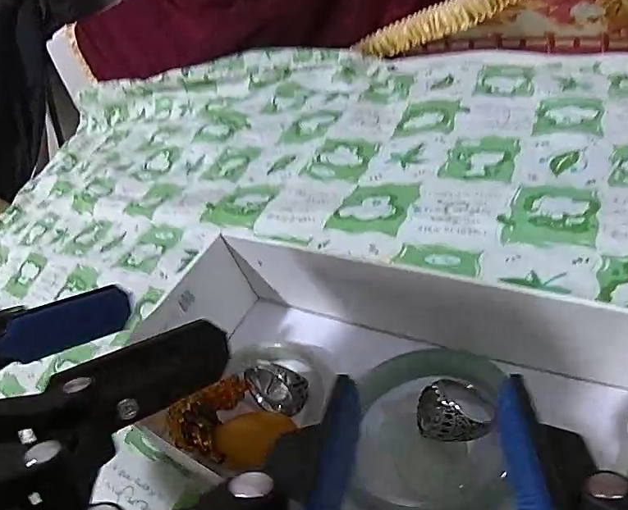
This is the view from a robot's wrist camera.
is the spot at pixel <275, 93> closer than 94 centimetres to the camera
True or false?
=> true
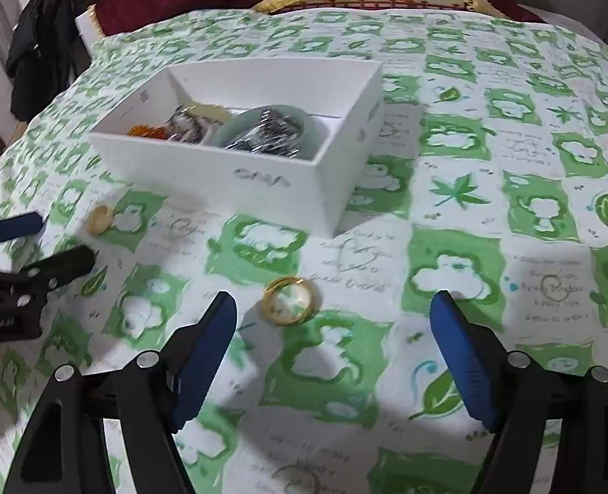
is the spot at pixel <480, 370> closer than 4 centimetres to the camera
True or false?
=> false
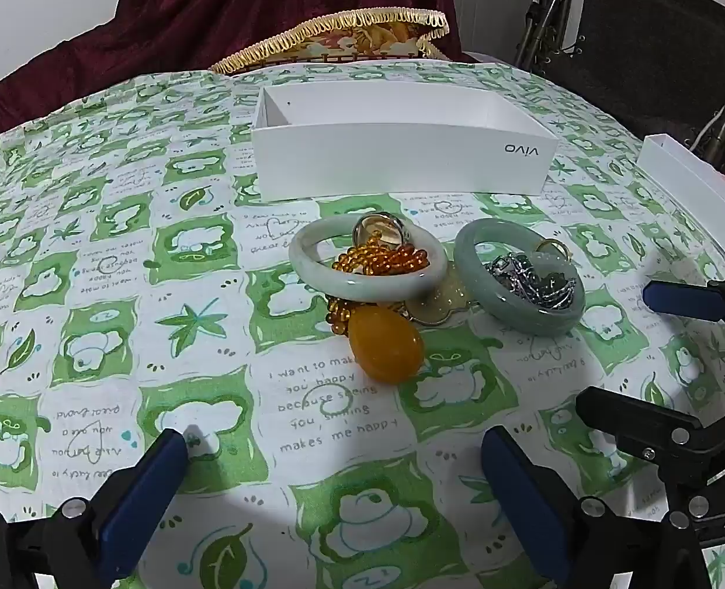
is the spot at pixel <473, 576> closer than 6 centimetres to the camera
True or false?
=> false
